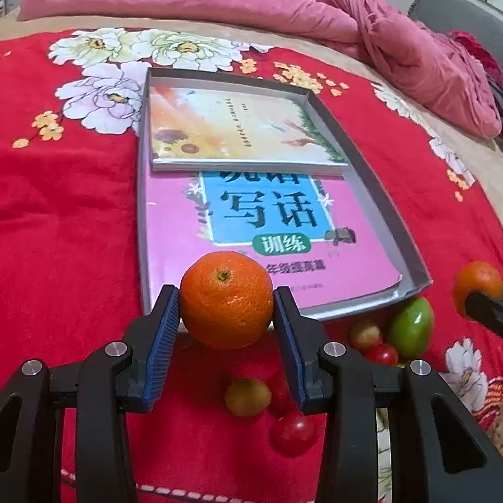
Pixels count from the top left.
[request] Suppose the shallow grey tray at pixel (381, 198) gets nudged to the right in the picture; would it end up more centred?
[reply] No.
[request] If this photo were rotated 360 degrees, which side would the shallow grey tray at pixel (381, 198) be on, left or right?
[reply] Right.
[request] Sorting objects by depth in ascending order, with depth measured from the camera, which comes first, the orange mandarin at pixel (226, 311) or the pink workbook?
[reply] The orange mandarin.
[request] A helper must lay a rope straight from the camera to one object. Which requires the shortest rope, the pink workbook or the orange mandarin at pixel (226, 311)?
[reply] The orange mandarin.
